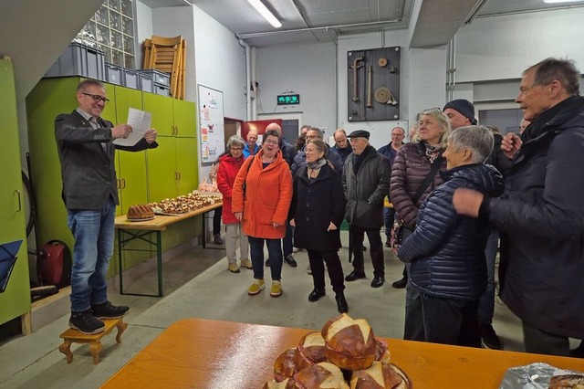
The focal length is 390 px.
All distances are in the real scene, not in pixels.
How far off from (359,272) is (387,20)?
4690mm

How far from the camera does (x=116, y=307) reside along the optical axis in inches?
116

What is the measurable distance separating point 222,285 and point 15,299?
181 centimetres

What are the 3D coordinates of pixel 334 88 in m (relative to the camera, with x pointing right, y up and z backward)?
(0.84, 2.10, -7.77)

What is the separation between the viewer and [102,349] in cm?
277

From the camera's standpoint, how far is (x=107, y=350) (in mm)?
2762

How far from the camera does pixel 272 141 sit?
3609 mm

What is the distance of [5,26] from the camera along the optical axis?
266 cm

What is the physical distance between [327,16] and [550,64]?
5.67 meters

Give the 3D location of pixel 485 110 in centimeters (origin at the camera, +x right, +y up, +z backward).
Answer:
(355, 155, -719)

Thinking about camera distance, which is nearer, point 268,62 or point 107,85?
point 107,85

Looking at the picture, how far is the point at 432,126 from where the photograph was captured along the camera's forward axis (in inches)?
97.0

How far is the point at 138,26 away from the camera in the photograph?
5.33m

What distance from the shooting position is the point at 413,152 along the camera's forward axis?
264cm

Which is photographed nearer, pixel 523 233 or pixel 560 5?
pixel 523 233

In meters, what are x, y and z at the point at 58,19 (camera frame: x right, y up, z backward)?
(-1.73, 1.30, -2.92)

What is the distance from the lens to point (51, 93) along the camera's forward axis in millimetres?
3508

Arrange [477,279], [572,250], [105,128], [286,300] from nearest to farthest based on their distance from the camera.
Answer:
1. [572,250]
2. [477,279]
3. [105,128]
4. [286,300]

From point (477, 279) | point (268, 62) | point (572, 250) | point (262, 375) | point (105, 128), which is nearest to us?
point (262, 375)

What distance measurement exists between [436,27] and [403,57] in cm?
151

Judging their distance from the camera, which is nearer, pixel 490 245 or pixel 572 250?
pixel 572 250

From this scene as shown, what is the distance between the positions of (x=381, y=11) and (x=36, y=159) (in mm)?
5406

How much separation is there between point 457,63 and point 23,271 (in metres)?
6.93
